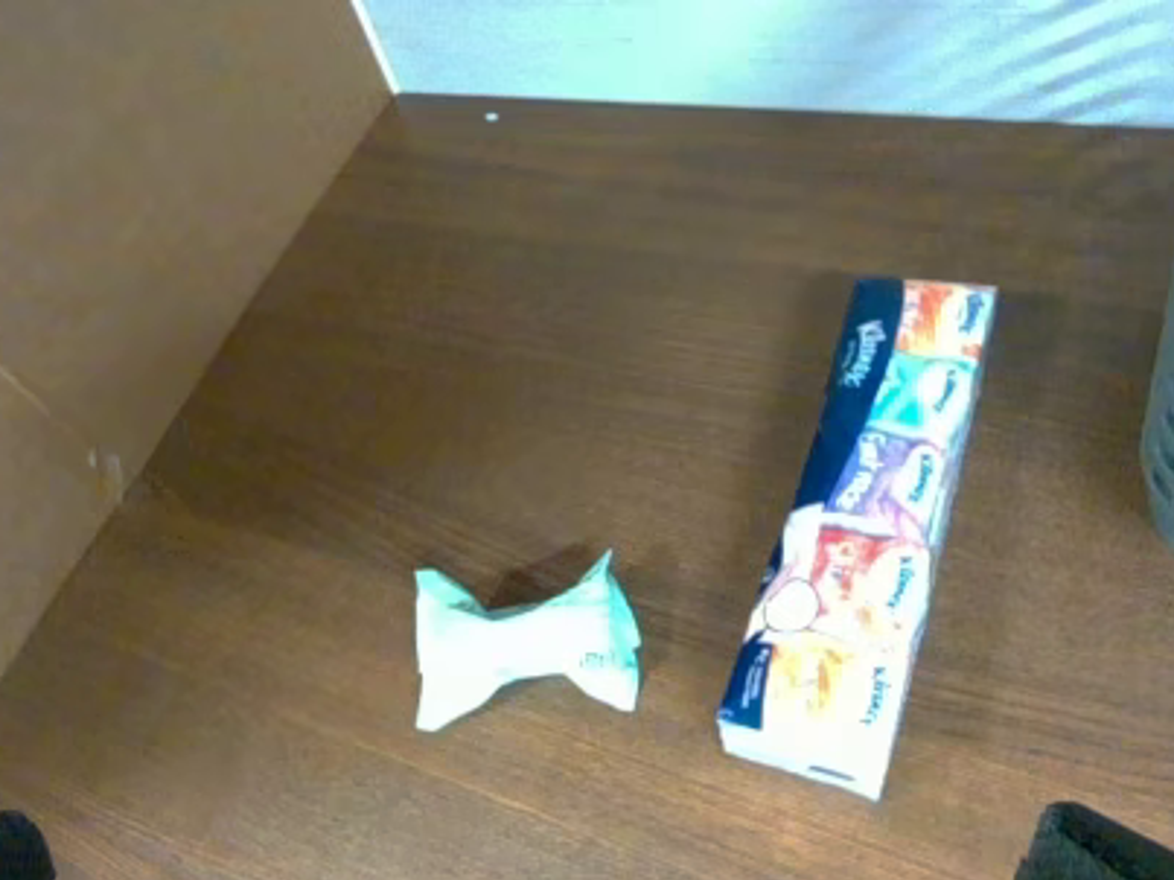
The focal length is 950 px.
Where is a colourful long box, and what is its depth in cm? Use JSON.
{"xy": [811, 709], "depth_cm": 40.6}
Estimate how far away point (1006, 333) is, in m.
0.540
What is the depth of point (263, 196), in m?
0.717
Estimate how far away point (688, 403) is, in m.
0.574
